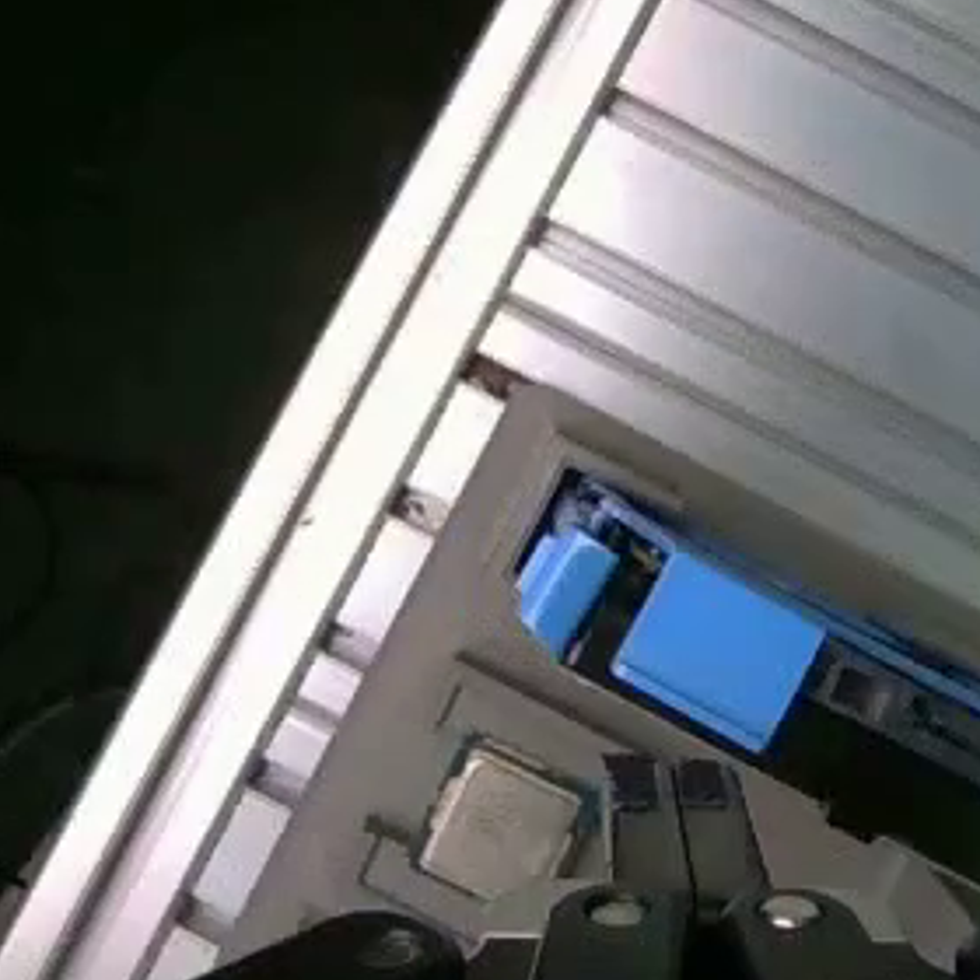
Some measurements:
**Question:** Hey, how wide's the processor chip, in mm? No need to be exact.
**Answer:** roughly 34 millimetres

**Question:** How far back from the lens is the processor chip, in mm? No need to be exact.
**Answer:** Maybe 338 millimetres.

